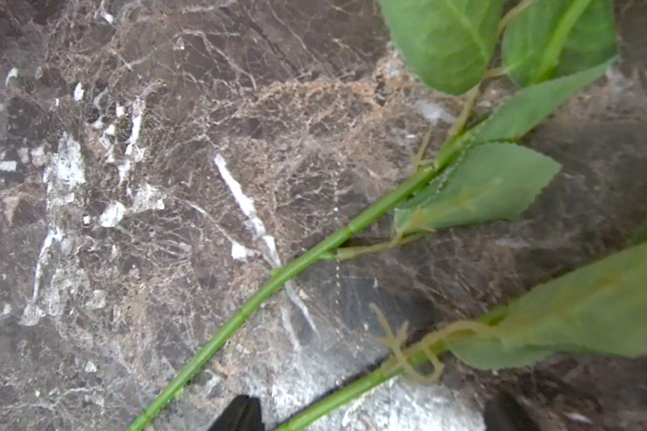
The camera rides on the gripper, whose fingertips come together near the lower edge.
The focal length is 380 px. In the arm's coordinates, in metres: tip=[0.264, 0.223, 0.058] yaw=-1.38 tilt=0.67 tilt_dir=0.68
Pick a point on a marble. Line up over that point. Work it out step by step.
Marble: pixel (123, 101)
Spot straight below the gripper: (412, 365)
Offset right in the picture ≈ -0.150 m
Offset up in the picture ≈ 0.107 m
Picture right, in the arm's axes = (cos(yaw), sin(yaw)) = (cos(-1.38), sin(-1.38)) = (0.190, -0.982)
Picture up, in the arm's axes = (-sin(yaw), cos(yaw)) = (0.982, 0.190)
Move = offset right × picture right + offset up × picture up = -0.150 × (0.190, -0.982) + 0.107 × (0.982, 0.190) = (0.077, 0.168) m
Goal = tip + move = (0.264, 0.223) + (0.077, 0.168) = (0.341, 0.391) m
Length of the move = √(0.077² + 0.168²) = 0.185 m
Lined up already (within 0.02 m)? 0.185 ≥ 0.02, so no
